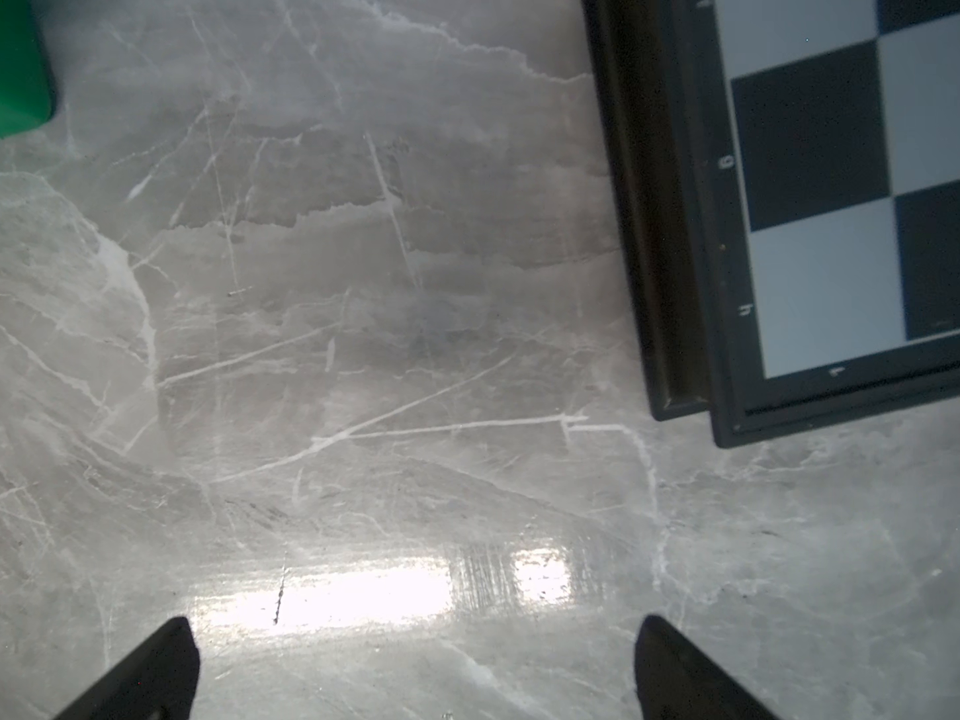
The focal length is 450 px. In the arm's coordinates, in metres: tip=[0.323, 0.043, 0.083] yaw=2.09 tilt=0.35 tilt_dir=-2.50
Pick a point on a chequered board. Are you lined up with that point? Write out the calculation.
Chequered board: pixel (898, 103)
Spot straight below the gripper: (426, 511)
Gap right in the picture ≈ 0.116 m
Gap up in the picture ≈ 0.114 m
Picture right, in the arm's axes = (cos(yaw), sin(yaw)) = (cos(2.09), sin(2.09)) = (-0.496, 0.868)
Picture up, in the arm's axes = (-sin(yaw), cos(yaw)) = (-0.868, -0.496)
Move = gap right * picture right + gap up * picture up = 0.116 * (-0.496, 0.868) + 0.114 * (-0.868, -0.496) = (-0.156, 0.044) m
Goal = tip + move = (0.323, 0.043) + (-0.156, 0.044) = (0.167, 0.087) m
Distance to move = sqrt((-0.156)^2 + 0.044^2) = 0.162 m
Lined up (within 0.02 m)? 0.162 >= 0.02, so no
